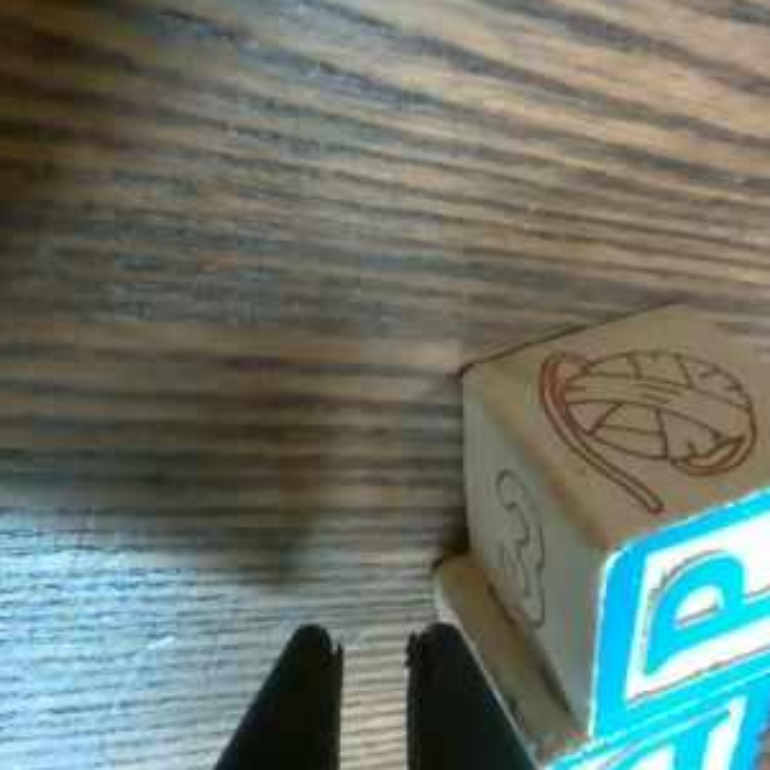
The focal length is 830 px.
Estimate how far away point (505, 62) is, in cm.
7.6
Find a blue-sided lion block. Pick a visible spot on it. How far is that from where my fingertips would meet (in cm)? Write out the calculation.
Where the fingertips would meet: at (357, 669), depth ≈ 9.5 cm
Blue-sided lion block: at (671, 484), depth ≈ 7.5 cm
Forward = object depth - fingertip depth = 7.5 - 9.5 = -2.0 cm
Right of the fingertips ≈ 2.8 cm
Down from the fingertips ≈ -2.4 cm
Distance = √(forward² + right² + down²) = √((-2.0)² + 2.8² + (-2.4)²) = 4.2 cm
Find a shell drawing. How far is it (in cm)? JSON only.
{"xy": [643, 402], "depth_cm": 8.4}
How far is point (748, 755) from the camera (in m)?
0.10
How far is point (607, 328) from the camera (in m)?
0.10
